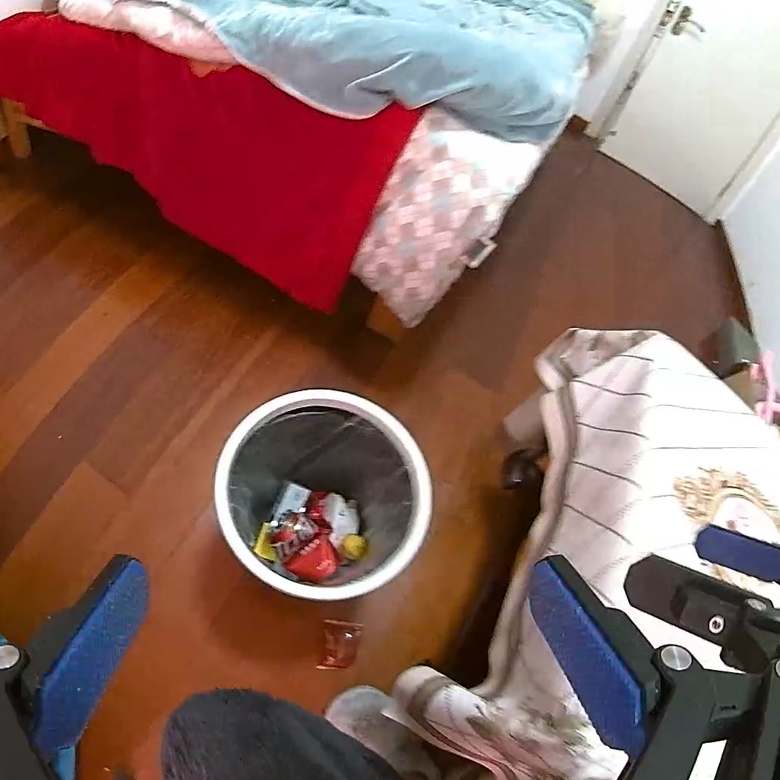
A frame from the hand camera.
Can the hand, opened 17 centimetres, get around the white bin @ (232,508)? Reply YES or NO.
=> NO
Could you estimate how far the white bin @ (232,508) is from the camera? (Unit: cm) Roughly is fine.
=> around 52 centimetres
